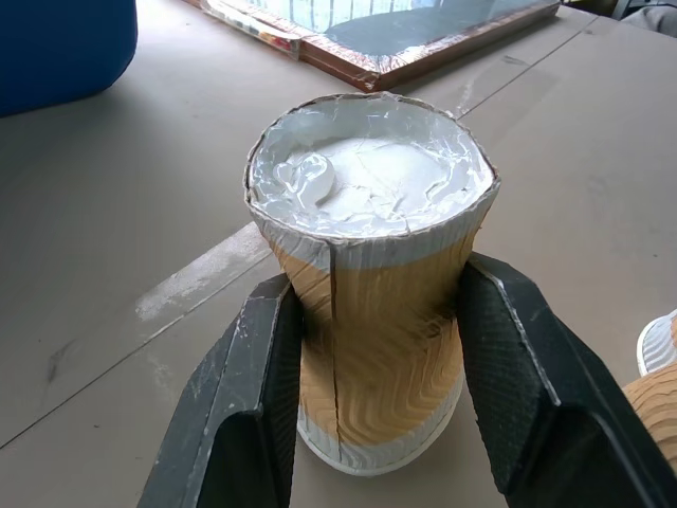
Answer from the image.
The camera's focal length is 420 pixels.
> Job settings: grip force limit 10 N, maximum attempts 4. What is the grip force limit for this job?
10 N
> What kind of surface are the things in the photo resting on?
They are resting on a flat, greyish-beige surface with a visible seam and some scuff marks.
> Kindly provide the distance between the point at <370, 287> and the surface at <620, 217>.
233 millimeters
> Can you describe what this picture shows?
Two dark gripper jaws are on either side of a wood-patterned, cup-shaped object with a shiny whitish top, with a blue object and a reflective, brown-edged panel behind it.
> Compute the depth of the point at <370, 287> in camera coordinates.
81 millimeters
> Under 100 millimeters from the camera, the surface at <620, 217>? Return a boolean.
false
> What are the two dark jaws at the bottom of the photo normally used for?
They are used for gripping and holding objects.
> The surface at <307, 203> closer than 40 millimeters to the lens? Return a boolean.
false
